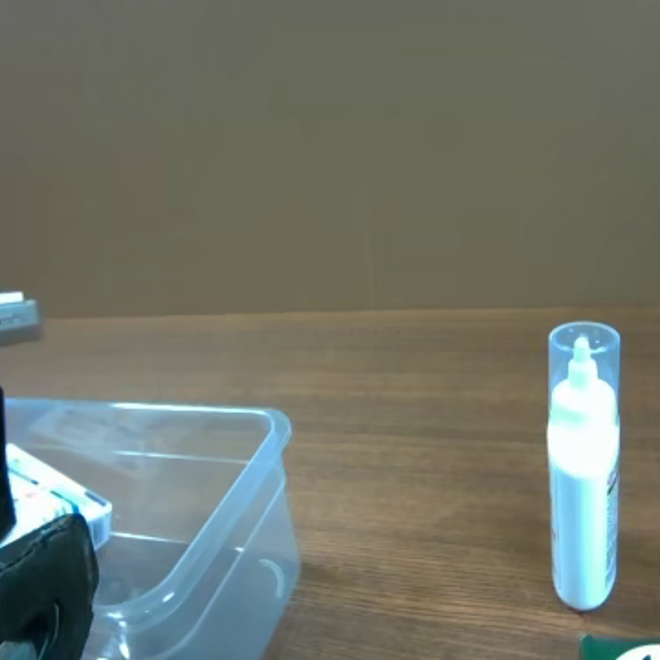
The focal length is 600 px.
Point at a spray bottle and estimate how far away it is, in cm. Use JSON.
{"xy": [582, 341], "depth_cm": 25.0}
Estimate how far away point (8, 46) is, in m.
0.64
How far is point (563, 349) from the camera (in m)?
0.26
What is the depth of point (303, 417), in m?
0.49
